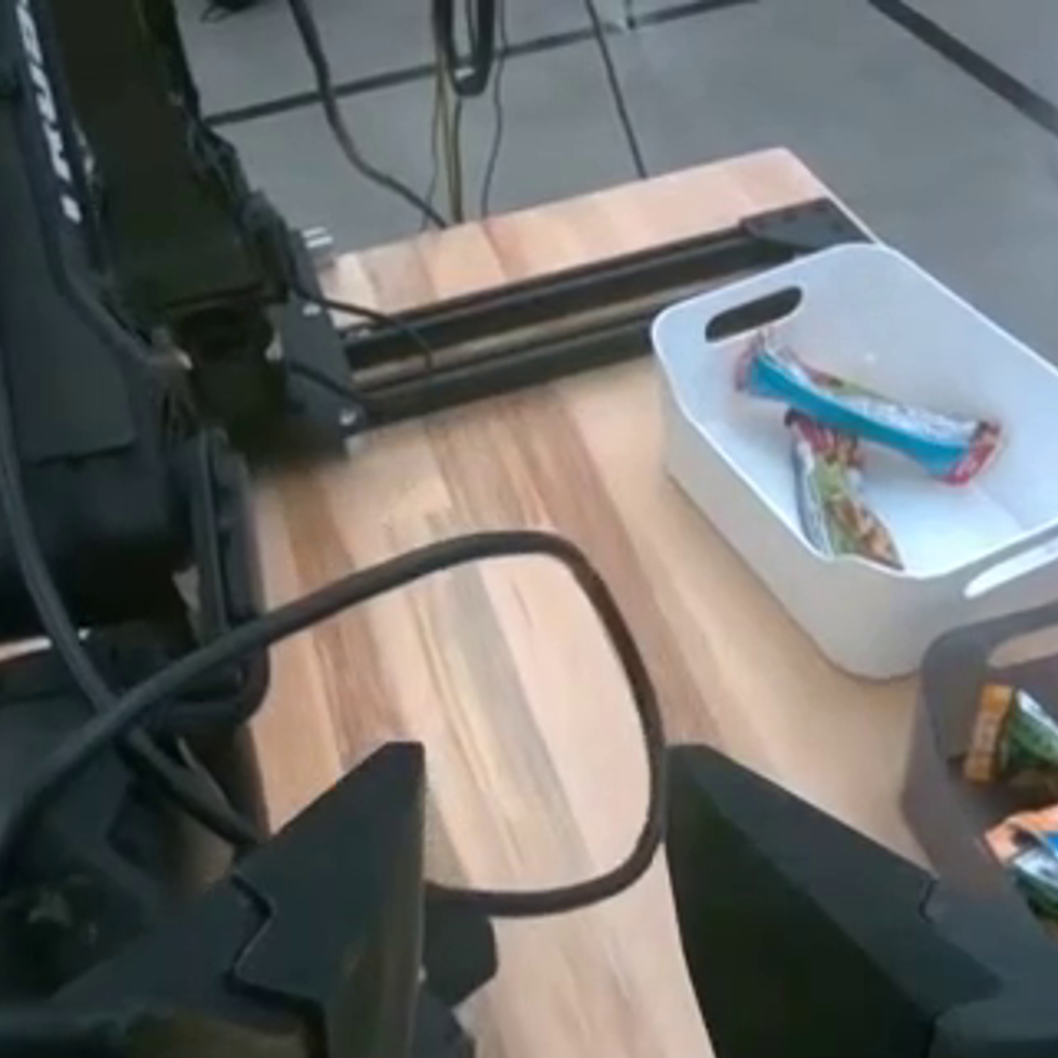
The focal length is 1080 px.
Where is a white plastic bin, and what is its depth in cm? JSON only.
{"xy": [855, 611], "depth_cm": 44.1}
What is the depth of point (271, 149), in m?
2.552
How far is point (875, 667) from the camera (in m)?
0.461
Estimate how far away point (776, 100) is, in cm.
249.8
